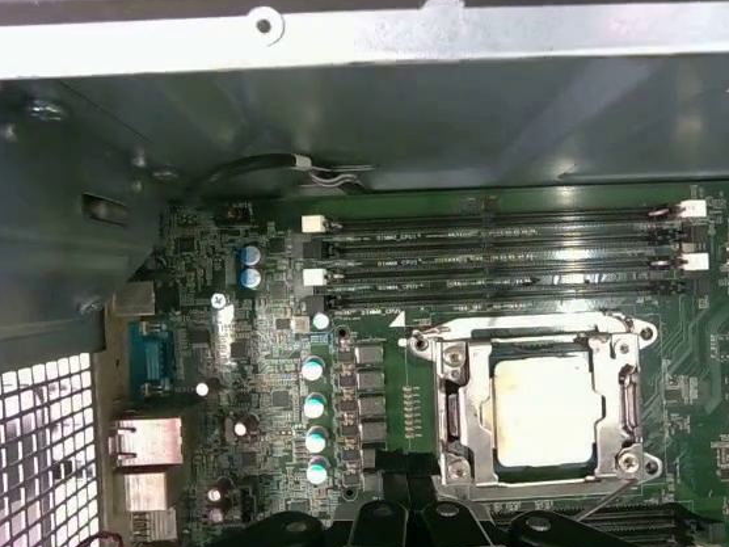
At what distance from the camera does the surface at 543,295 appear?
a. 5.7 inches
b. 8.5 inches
b. 8.5 inches
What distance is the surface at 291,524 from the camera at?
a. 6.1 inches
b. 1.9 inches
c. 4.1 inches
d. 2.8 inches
c. 4.1 inches
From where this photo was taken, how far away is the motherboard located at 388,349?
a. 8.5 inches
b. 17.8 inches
a. 8.5 inches
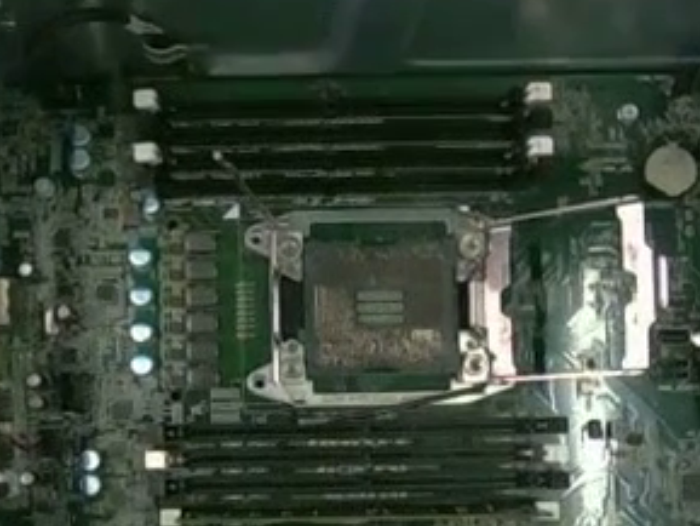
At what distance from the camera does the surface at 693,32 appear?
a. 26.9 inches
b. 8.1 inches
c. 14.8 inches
c. 14.8 inches
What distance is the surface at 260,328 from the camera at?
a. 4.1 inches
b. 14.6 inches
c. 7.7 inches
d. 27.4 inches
b. 14.6 inches
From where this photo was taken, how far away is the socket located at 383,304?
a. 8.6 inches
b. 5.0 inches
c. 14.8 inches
c. 14.8 inches
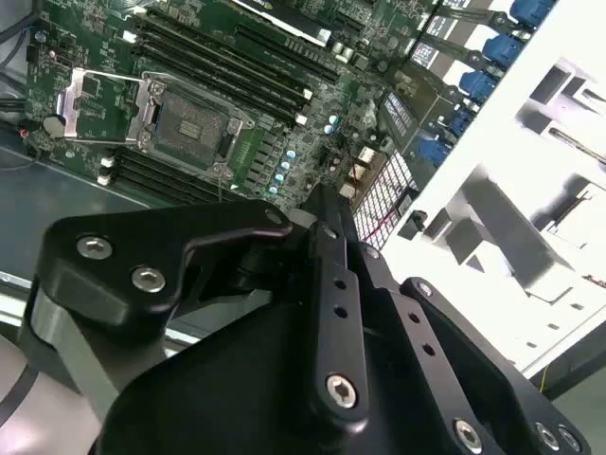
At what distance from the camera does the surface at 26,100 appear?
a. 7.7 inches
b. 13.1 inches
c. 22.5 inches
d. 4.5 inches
b. 13.1 inches
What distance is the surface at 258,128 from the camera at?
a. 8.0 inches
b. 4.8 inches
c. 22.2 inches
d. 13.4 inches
d. 13.4 inches
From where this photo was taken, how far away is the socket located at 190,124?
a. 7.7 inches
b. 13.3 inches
b. 13.3 inches
